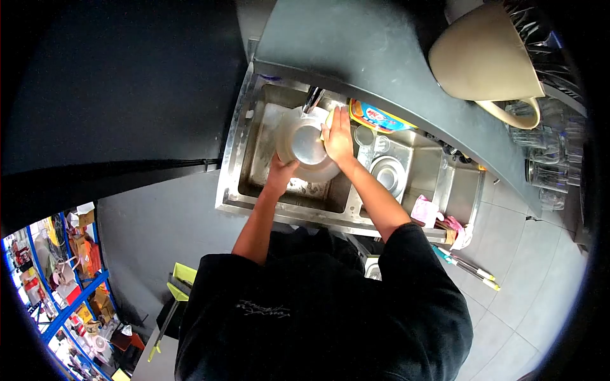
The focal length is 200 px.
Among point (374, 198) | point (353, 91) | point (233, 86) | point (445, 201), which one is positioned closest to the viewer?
point (353, 91)

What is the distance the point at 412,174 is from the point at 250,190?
87.6cm

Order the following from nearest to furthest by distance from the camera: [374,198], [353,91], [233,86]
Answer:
[353,91]
[374,198]
[233,86]

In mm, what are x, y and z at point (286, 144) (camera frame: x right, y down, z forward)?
(-30, -119, 535)

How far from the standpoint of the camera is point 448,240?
831 millimetres

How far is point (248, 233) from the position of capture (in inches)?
17.35

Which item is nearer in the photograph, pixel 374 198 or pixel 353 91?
pixel 353 91

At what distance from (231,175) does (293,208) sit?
24.8 centimetres

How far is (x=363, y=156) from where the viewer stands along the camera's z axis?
70.7cm

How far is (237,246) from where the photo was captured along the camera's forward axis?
427 mm

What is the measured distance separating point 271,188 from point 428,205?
769 mm

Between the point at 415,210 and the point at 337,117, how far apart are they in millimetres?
648

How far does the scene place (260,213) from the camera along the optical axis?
457mm

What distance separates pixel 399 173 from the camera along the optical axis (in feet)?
3.226

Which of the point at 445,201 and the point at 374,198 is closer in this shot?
the point at 374,198

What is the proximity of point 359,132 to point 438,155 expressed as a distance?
1.619ft

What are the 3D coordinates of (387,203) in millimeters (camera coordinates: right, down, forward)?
(210, 36, 421)

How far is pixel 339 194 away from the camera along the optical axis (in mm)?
893

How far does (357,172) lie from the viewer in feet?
1.602

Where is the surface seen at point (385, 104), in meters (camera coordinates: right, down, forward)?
(0.076, -0.072, 0.146)

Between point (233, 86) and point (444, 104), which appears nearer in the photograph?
point (444, 104)

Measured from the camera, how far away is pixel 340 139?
52.9 cm

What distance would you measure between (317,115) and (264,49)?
1.584 feet
